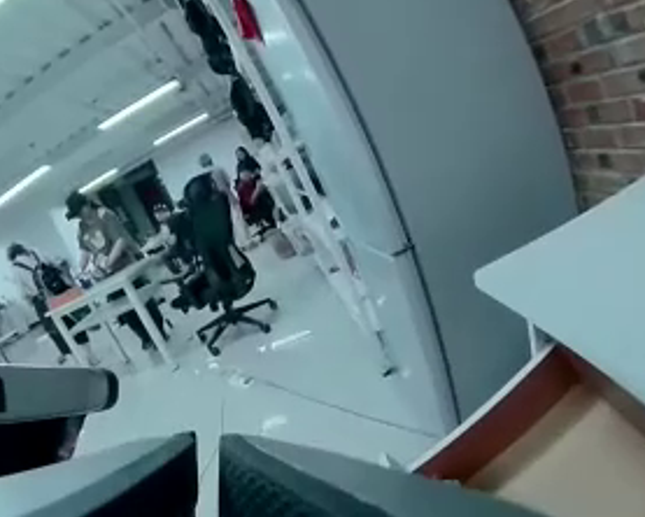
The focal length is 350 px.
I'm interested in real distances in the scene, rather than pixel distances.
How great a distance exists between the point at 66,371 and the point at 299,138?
1.25 meters

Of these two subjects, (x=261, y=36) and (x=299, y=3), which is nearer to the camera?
(x=299, y=3)

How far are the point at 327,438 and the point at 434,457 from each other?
94.4 cm

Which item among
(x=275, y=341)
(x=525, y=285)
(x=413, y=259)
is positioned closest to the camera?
(x=525, y=285)

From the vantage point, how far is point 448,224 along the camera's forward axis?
0.88 meters

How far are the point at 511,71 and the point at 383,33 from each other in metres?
0.35

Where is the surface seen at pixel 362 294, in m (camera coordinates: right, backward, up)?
(0.164, -1.486, -0.147)

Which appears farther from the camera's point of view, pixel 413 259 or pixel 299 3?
pixel 413 259

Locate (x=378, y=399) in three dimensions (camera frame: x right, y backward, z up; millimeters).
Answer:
(253, -1478, -585)

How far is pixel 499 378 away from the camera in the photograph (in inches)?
40.85

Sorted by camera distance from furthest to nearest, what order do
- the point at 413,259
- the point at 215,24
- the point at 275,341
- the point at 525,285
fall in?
the point at 275,341 > the point at 215,24 > the point at 413,259 > the point at 525,285

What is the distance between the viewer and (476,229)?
90.2cm

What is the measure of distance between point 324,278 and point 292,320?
64.6 cm

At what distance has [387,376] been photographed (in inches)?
62.87

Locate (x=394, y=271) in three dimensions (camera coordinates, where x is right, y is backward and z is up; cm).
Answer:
(17.8, -89.6, -3.1)

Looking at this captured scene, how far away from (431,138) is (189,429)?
5.627 feet

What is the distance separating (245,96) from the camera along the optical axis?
1472 mm

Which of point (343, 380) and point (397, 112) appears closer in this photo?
point (397, 112)

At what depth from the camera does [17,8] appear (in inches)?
60.84

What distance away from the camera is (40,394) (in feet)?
0.43

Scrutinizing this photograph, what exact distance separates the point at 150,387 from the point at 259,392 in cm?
98.3

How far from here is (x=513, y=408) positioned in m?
0.52

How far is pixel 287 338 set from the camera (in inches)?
88.52
